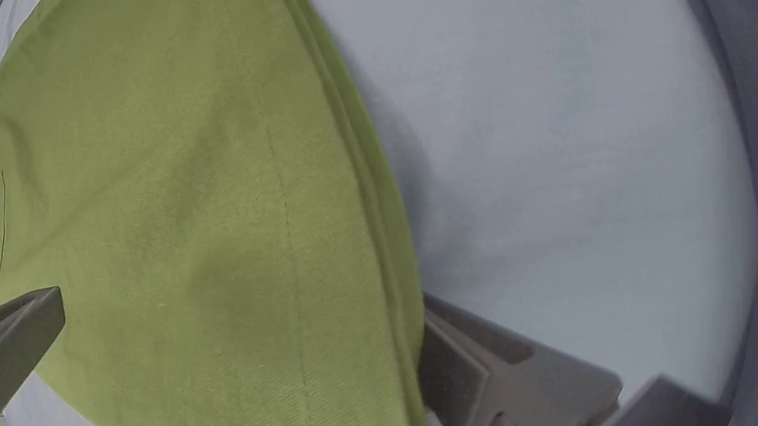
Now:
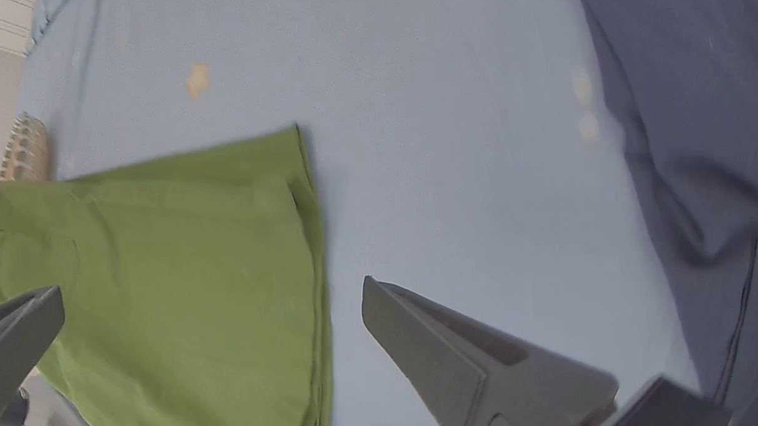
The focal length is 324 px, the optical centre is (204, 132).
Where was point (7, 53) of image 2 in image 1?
out of view
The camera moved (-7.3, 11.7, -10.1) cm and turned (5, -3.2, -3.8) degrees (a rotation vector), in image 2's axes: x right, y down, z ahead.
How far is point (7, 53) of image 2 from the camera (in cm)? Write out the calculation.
Match in image 1: out of view, so can't triangulate
Estimated depth ≈ 238.9 cm
